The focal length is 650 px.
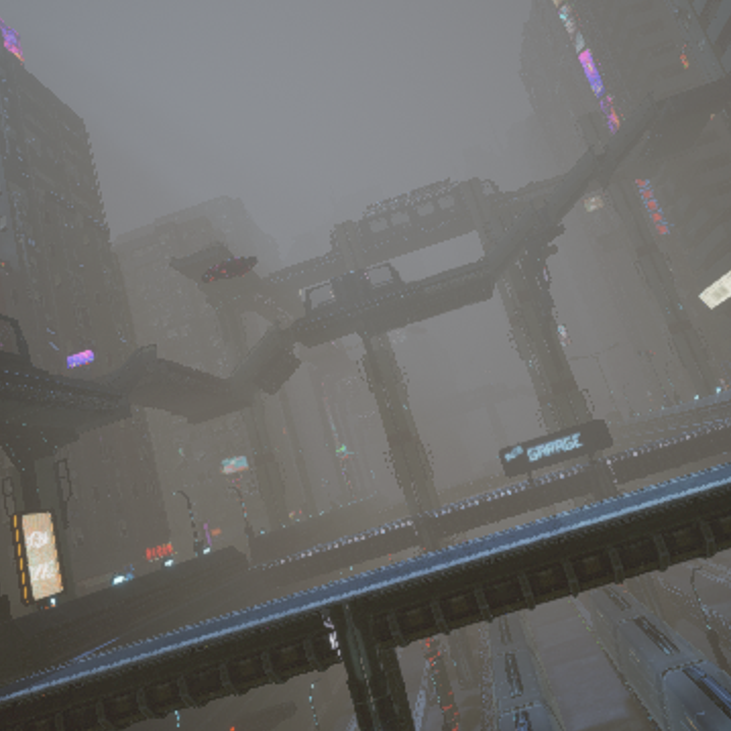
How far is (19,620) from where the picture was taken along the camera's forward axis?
1060 inches

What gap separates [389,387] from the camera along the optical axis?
61363mm

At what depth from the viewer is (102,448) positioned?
5233 centimetres

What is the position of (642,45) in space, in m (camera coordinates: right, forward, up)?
(32.13, 71.81, 37.18)

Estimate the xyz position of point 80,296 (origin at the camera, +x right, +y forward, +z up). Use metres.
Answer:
(-24.37, 56.16, 6.21)

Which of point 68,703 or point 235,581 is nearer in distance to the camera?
point 68,703

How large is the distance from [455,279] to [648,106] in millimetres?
23280

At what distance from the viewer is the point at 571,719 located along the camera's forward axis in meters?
40.3

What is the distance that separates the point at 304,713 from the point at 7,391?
115ft

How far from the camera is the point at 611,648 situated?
38.7 meters

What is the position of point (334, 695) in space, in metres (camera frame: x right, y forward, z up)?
(-2.43, 57.13, -27.26)

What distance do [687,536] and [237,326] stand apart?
62.1 m

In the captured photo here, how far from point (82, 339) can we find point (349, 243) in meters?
31.9

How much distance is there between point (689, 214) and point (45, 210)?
228 ft

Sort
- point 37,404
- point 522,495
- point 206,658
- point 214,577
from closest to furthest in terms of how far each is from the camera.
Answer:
1. point 206,658
2. point 37,404
3. point 214,577
4. point 522,495

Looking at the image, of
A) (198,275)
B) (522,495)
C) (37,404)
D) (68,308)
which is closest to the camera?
(37,404)

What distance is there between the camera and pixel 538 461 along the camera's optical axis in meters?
46.2

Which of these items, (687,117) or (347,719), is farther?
(687,117)

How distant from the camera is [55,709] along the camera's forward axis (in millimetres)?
21281

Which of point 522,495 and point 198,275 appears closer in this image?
point 522,495

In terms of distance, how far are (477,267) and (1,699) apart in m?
44.1

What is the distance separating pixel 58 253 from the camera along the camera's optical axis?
55305 millimetres

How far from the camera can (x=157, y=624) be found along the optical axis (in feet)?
113
